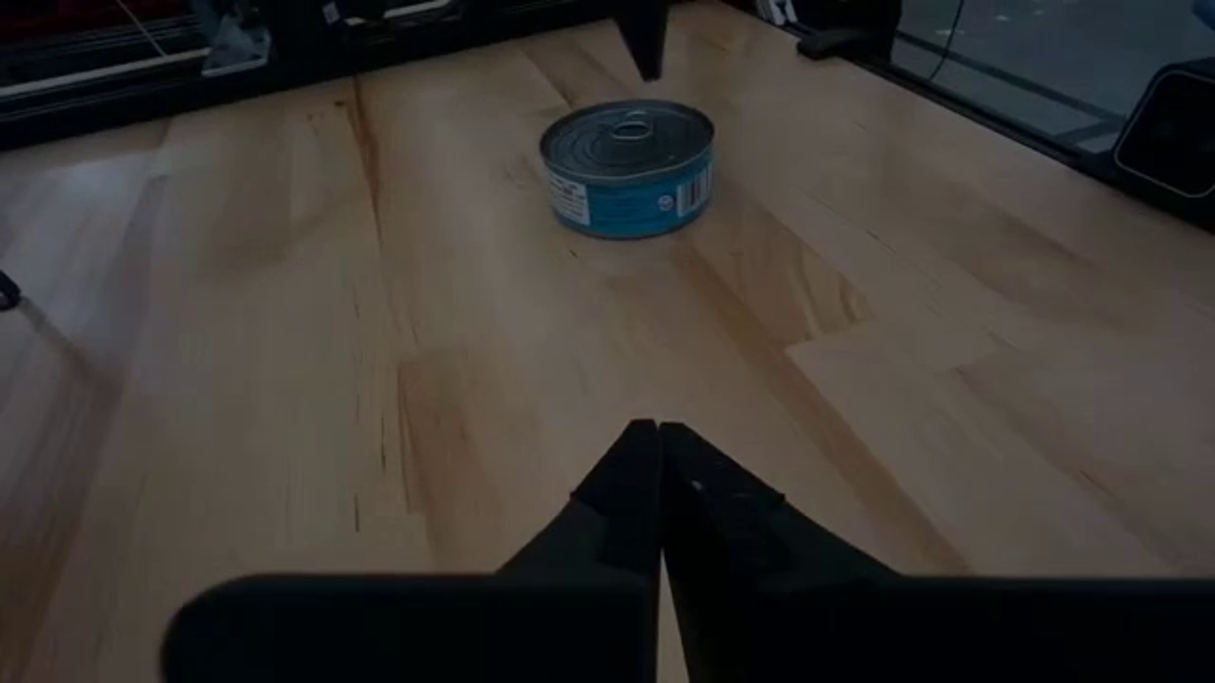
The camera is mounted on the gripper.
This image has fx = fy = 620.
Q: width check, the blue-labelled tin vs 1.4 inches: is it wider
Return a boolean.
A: True
